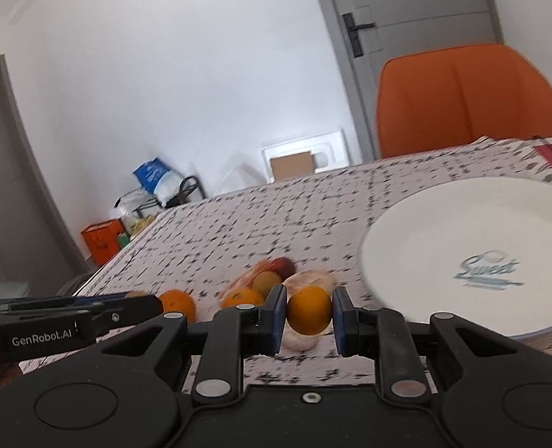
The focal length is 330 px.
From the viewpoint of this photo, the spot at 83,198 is 244.2 cm away.
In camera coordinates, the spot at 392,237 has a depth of 27.5 cm.
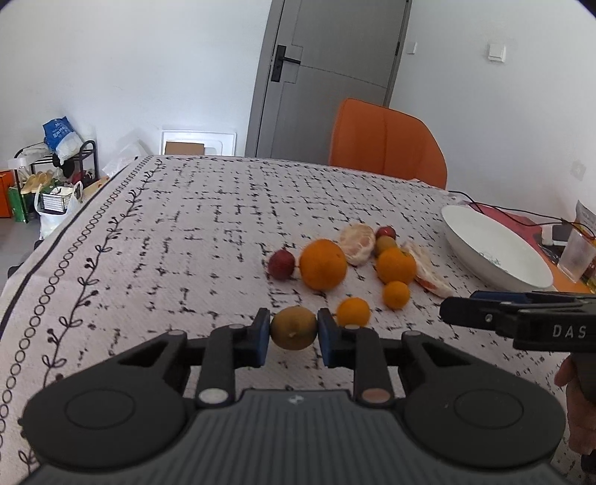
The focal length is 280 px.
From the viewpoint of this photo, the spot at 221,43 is 122.6 cm away.
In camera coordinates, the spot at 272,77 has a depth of 140.6 cm.
